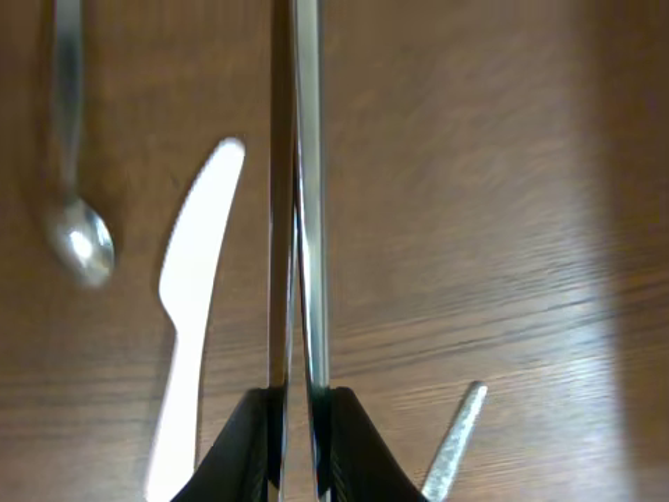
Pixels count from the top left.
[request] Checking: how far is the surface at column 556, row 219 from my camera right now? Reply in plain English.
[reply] I'd estimate 8.0 in.
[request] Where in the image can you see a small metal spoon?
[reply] column 74, row 209
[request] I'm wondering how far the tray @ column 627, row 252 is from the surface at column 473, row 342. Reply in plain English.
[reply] This photo doesn't show any tray.
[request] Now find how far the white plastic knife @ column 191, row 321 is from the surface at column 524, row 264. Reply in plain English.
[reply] approx 5.9 in
